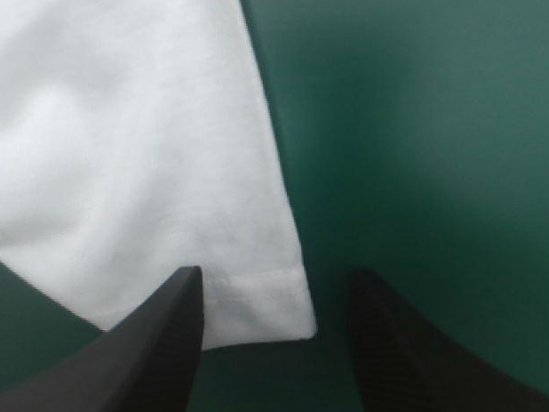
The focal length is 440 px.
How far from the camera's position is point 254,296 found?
0.415ft

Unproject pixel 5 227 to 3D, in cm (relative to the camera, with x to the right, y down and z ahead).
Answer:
(-7.8, 0.6, 12.8)

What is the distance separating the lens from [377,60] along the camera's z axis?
10.4 centimetres

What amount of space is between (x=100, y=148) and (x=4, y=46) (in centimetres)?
3.5

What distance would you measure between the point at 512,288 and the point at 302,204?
0.058 meters

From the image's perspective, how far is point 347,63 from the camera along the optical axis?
0.106 meters

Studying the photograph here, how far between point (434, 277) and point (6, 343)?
0.454ft

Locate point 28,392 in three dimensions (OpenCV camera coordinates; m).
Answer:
(-0.035, 0.027, 0.065)

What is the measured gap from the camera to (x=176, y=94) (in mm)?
112

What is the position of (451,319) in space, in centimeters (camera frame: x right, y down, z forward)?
(4.8, 3.1, 12.2)

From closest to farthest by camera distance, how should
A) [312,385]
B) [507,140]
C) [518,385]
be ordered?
[518,385] < [507,140] < [312,385]

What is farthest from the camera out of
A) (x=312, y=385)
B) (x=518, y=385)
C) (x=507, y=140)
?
(x=312, y=385)

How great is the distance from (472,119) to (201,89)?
0.219 feet

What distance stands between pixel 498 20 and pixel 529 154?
0.105ft

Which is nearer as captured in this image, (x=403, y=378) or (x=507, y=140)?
(x=403, y=378)

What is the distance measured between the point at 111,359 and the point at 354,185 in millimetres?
69

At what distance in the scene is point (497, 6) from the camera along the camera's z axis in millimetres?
97

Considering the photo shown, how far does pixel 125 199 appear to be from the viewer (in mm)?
123

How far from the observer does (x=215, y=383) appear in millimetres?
141

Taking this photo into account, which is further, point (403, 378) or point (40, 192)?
point (40, 192)

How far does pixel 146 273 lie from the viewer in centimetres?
12.8

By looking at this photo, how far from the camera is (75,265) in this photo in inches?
4.97

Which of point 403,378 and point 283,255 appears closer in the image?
point 403,378
